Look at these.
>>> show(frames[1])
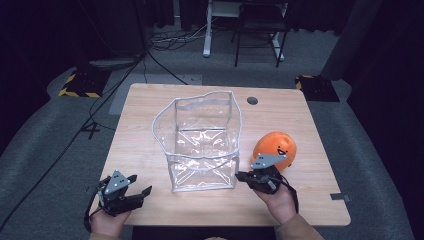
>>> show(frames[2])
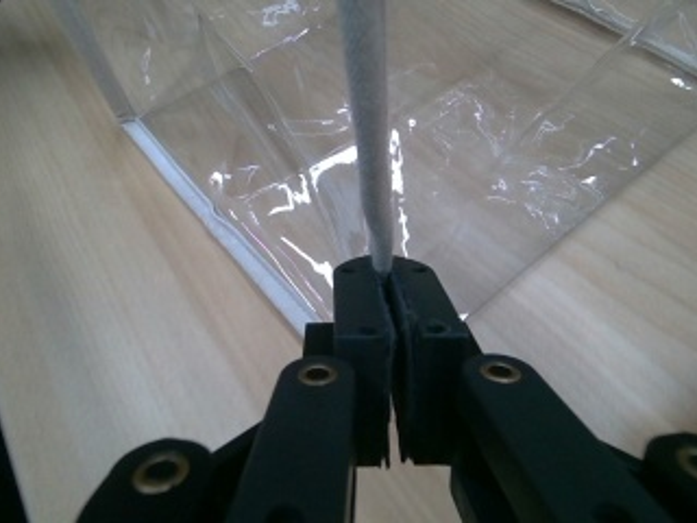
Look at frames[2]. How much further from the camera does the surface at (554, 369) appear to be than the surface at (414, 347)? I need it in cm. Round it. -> That's about 10 centimetres.
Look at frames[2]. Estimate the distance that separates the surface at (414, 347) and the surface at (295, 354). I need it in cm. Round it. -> Straight line: 11 centimetres.
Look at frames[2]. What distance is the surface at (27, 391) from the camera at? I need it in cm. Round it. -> The camera is 18 centimetres from the surface at (27, 391).
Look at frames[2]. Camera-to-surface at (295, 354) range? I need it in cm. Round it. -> Looks like 18 centimetres.
